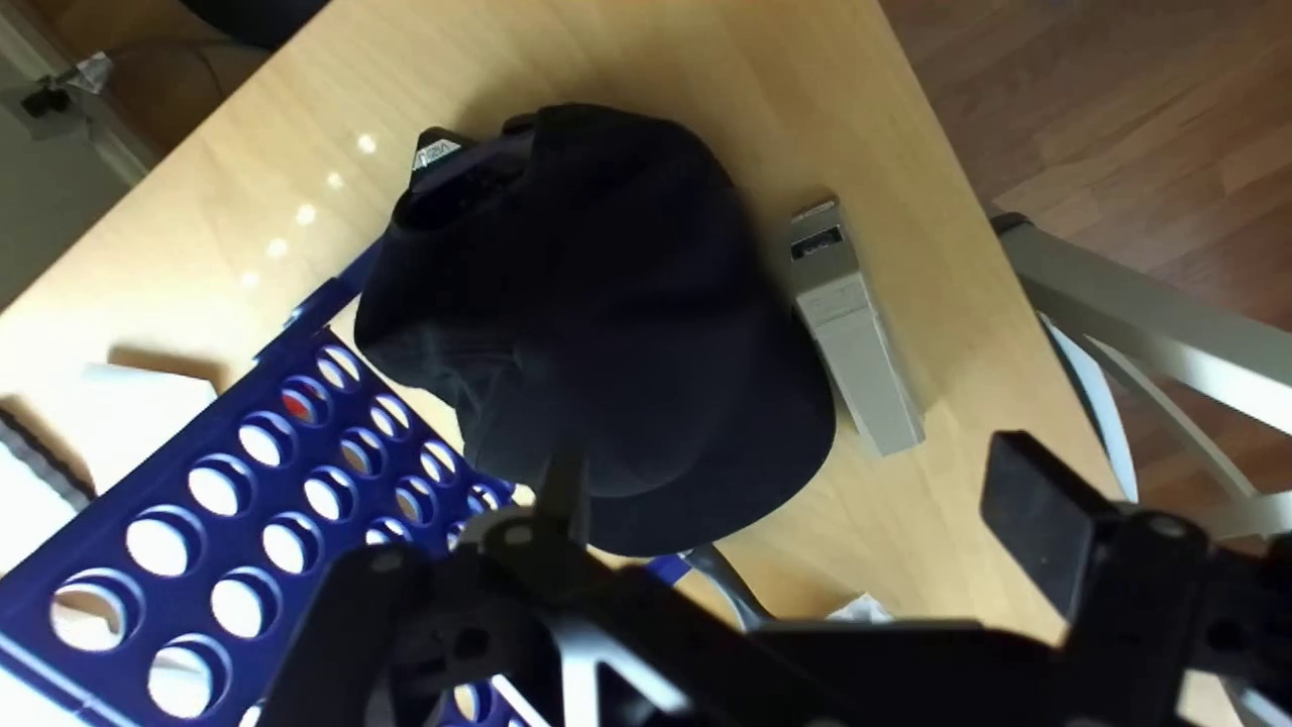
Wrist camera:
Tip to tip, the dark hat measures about 27.5 centimetres.
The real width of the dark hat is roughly 16.8 centimetres.
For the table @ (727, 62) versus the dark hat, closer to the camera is the dark hat.
